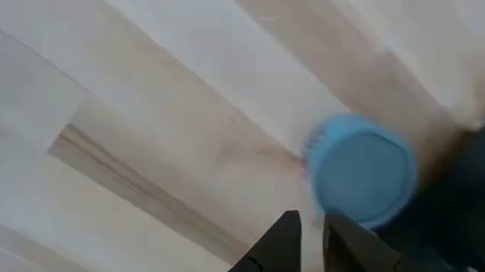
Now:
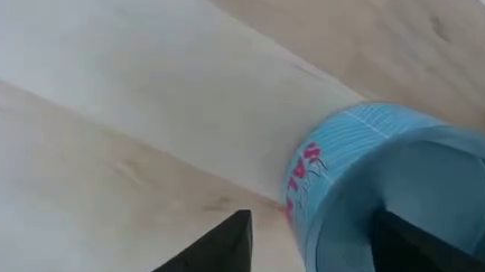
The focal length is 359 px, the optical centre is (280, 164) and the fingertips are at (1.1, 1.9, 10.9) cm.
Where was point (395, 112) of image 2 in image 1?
[364, 119]
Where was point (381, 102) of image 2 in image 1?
[358, 114]
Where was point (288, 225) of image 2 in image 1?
[304, 171]
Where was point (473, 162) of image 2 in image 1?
[397, 149]
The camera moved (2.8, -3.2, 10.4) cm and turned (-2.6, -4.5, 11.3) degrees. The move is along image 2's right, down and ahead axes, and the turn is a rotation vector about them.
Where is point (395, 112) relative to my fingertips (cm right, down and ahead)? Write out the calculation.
Match in image 1: (364, 119)
Lens distortion: small
Without the rotation = (364, 119) rotated by (2.6, 4.5, -11.3) degrees = (382, 82)
Shift in y = 82 - 112 = -30 px
Pixels from centre = 82 - 164 = -82 px
Depth = (focal length · move down - pixels from centre · move ahead) / shift = (359 · (-3.2) - (-82) · 10.4) / (-30) = (-1148.8 - (-852.8)) / (-30) = -296 / (-30) = 9.9 cm
Right of the camera = (x - centre x) · depth / focal length = (395 - 280) · 9.9 / 359 = 3.2 cm
Down from the camera = (y - centre y) · depth / focal length = (112 - 164) · 9.9 / 359 = -1.4 cm
Offset = (right, down, depth) - fingertips = (3.2, -1.4, 9.9) - (1.1, 1.9, 10.9) = (2.1, -3.3, -1.0) cm
Would closing now pinch that exact spot? no
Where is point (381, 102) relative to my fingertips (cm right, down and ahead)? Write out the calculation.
Match in image 1: (358, 114)
Lens distortion: small
Without the rotation = (358, 114) rotated by (2.6, 4.5, -11.3) degrees = (375, 79)
Shift in y = 79 - 102 = -23 px
Pixels from centre = 79 - 164 = -85 px
Depth = (focal length · move down - pixels from centre · move ahead) / shift = (359 · (-3.2) - (-85) · 10.4) / (-23) = (-1148.8 - (-884)) / (-23) = -264.8 / (-23) = 11.5 cm
Right of the camera = (x - centre x) · depth / focal length = (381 - 280) · 11.5 / 359 = 3.2 cm
Down from the camera = (y - centre y) · depth / focal length = (102 - 164) · 11.5 / 359 = -2.0 cm
Offset = (right, down, depth) - fingertips = (3.2, -2.0, 11.5) - (1.1, 1.9, 10.9) = (2.1, -3.9, 0.6) cm
Would closing now pinch that exact spot? no
